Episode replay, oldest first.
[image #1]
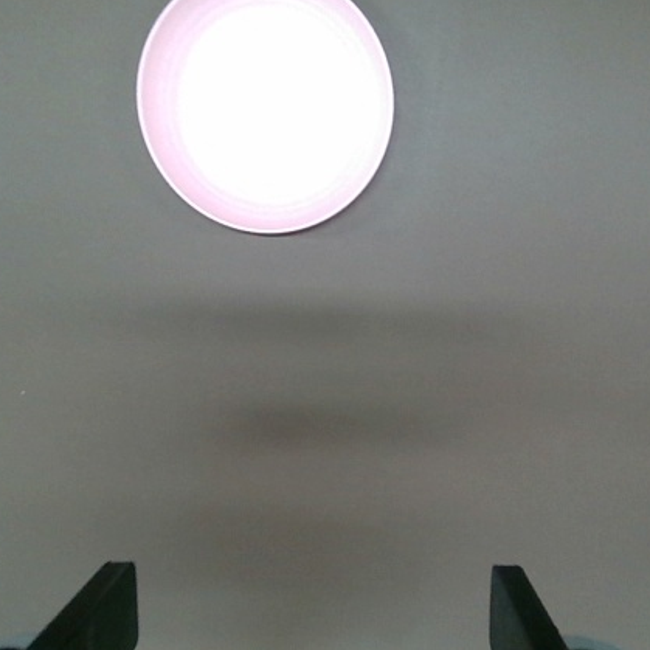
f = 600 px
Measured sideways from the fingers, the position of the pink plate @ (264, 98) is 6.2 cm to the left.
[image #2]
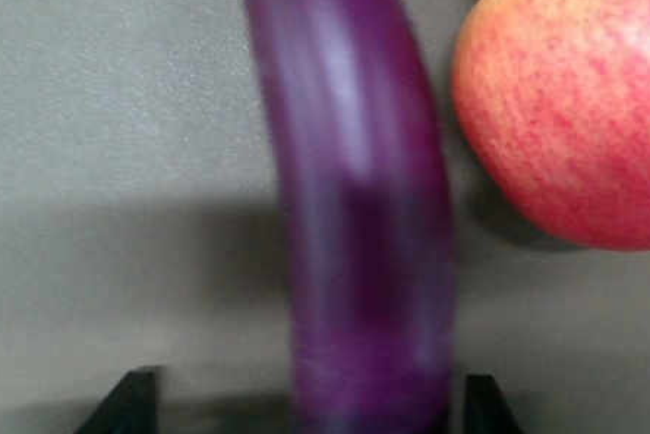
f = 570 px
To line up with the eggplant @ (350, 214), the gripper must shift right.
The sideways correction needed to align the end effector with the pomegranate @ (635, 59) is 6.0 cm to the right.
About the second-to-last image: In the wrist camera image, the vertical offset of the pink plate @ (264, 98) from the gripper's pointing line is 23.5 cm up.
